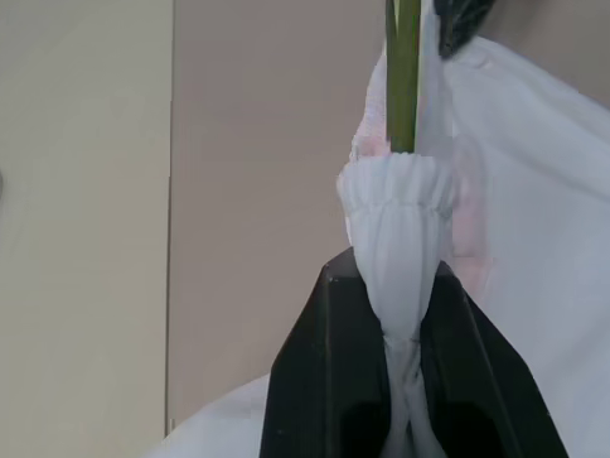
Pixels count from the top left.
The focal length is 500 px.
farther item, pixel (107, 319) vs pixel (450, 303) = pixel (107, 319)
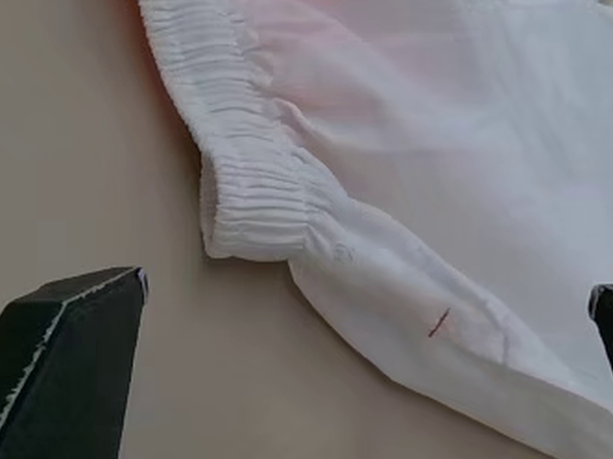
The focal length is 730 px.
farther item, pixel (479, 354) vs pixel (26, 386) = pixel (479, 354)
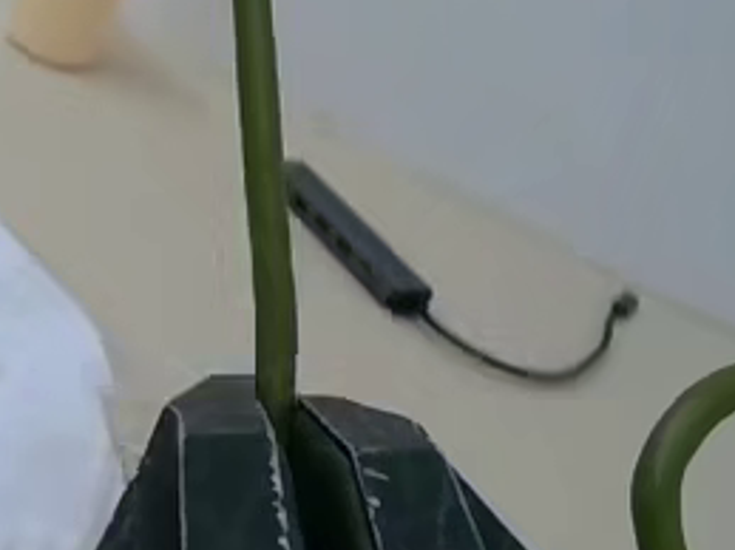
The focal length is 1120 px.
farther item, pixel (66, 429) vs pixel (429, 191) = pixel (429, 191)
